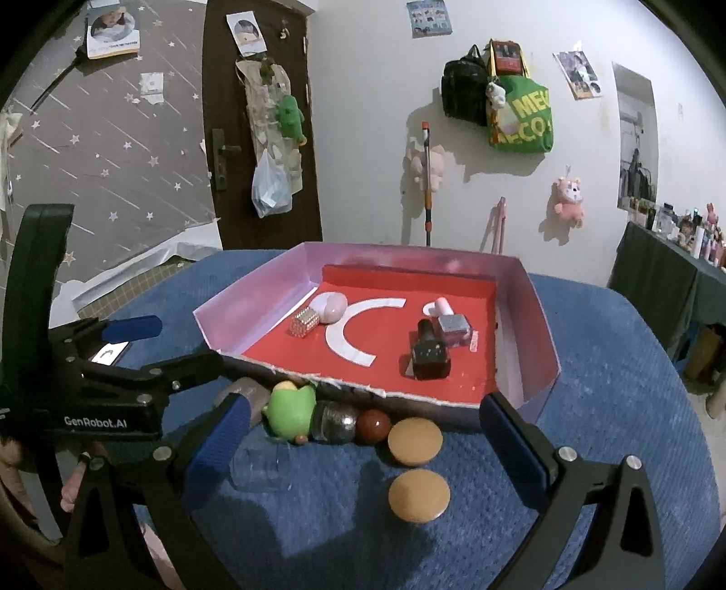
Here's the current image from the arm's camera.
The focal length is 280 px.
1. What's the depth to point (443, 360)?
The z-distance from the camera to point (443, 360) is 0.234 m.
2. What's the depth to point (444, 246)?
The z-distance from the camera to point (444, 246) is 1.474 m.
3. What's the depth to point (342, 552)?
The z-distance from the camera to point (342, 552) is 0.122 m.
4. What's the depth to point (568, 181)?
The z-distance from the camera to point (568, 181) is 0.973 m.
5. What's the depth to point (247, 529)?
The z-distance from the camera to point (247, 529) is 0.131 m.
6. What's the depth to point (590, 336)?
The z-distance from the camera to point (590, 336) is 0.269 m.
